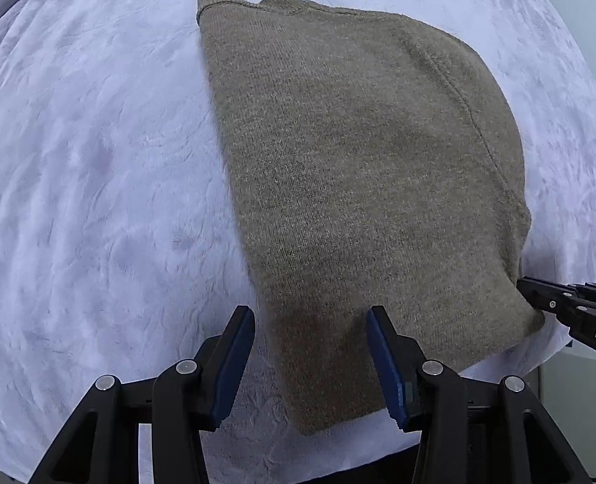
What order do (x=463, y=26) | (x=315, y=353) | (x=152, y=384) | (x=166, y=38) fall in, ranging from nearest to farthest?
(x=152, y=384) < (x=315, y=353) < (x=166, y=38) < (x=463, y=26)

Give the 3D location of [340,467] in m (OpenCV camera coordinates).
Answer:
(0.032, 0.178, 0.172)

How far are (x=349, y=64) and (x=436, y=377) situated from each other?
18.1 cm

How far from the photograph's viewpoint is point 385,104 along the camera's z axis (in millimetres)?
162

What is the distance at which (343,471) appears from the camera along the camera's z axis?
17.2cm

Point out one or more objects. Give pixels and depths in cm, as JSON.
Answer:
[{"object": "lavender blanket", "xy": [76, 201], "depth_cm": 15.2}, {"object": "olive-brown knit sweater", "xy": [354, 165], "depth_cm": 15.6}]

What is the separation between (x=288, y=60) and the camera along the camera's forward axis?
0.153 meters

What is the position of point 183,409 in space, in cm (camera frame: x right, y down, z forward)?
(-2.9, 4.1, 5.8)

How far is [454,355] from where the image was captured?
14.3cm

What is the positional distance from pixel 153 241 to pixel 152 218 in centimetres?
1.4

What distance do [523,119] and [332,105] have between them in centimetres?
25.2

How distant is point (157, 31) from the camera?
0.172 meters

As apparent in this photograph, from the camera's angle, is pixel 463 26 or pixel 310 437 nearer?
pixel 310 437

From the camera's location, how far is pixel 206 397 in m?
0.067

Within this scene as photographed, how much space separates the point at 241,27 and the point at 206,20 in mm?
30

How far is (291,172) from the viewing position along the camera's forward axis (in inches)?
5.89

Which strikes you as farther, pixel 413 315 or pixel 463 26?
pixel 463 26

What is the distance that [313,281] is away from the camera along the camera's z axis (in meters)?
0.143
